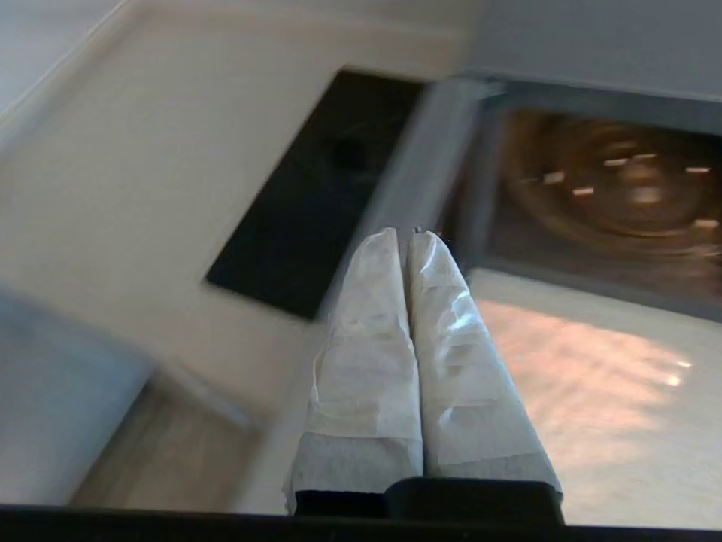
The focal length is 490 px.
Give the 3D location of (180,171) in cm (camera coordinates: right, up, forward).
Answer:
(-27.4, 15.1, 72.2)

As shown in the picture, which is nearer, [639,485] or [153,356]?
[639,485]

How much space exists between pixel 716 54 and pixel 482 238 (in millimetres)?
278

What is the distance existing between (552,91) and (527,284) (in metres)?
0.28

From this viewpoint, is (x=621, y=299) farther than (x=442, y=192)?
Yes

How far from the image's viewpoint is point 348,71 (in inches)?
29.56

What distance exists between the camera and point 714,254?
49.1 cm

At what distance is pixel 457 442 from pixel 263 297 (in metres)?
0.53

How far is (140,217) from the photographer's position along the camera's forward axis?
69.3 centimetres

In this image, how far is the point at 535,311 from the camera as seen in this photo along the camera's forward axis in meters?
0.53

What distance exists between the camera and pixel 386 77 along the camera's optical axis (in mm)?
729

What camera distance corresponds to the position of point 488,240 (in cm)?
55.3

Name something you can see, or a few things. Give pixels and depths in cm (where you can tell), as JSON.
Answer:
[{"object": "glass turntable", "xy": [623, 181]}, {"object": "open door", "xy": [397, 189], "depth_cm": 28.5}]

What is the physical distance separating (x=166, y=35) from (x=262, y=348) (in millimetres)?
691

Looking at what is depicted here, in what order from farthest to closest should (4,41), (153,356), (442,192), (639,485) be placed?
(4,41) → (153,356) → (639,485) → (442,192)

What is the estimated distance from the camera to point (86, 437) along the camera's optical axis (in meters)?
0.57

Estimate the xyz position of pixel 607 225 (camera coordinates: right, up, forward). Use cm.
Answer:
(27.2, 5.0, 53.1)

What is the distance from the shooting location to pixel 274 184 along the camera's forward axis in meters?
0.67
